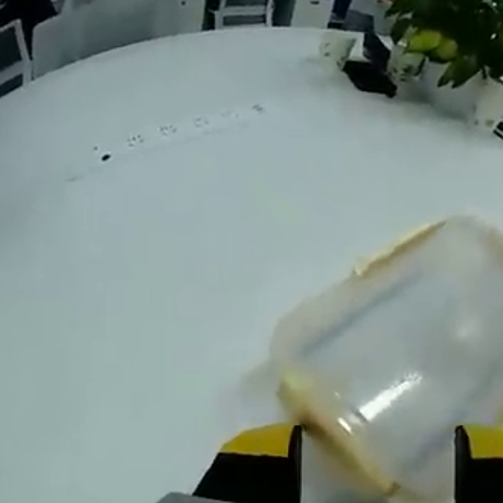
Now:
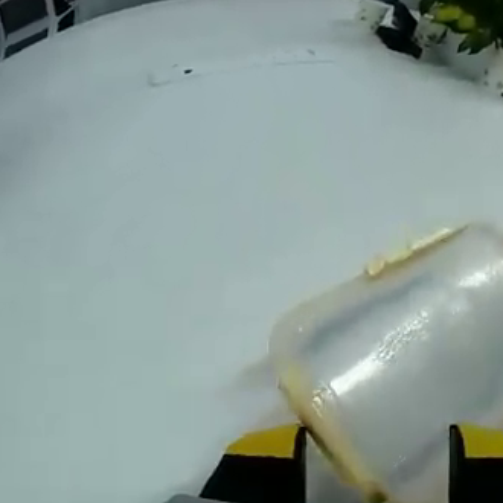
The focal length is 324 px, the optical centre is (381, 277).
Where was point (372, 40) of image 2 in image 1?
[342, 79]
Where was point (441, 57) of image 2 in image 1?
[420, 93]
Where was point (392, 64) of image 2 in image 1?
[366, 108]
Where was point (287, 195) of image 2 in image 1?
[203, 365]
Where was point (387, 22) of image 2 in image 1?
[357, 54]
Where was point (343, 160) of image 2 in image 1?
[281, 290]
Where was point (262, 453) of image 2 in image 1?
on the gripper
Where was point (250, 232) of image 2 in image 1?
[163, 428]
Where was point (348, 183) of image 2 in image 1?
[286, 331]
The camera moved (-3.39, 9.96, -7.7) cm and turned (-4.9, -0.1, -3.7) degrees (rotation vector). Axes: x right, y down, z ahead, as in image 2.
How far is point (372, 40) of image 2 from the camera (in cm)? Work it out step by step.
In image 1: (342, 79)
Lens distortion: too large to triangulate
Depth ≈ 56.2 cm
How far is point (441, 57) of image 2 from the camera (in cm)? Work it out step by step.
In image 1: (420, 93)
Lens distortion: too large to triangulate
Depth ≈ 60.9 cm
